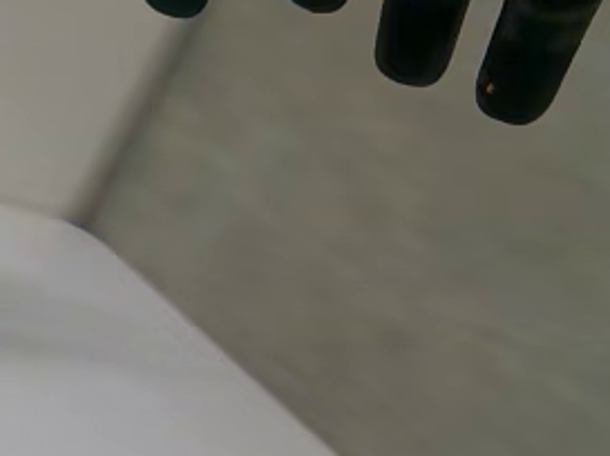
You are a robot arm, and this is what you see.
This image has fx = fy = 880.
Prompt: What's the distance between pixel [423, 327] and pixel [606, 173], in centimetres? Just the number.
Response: 16.1

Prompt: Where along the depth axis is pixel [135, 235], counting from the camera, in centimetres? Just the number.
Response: 84.3

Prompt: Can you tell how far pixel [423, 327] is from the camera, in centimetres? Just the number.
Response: 67.6

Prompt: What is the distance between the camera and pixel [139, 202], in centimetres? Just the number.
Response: 84.8

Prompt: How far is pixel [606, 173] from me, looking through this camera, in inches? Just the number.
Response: 25.0

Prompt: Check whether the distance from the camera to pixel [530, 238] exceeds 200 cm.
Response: No.

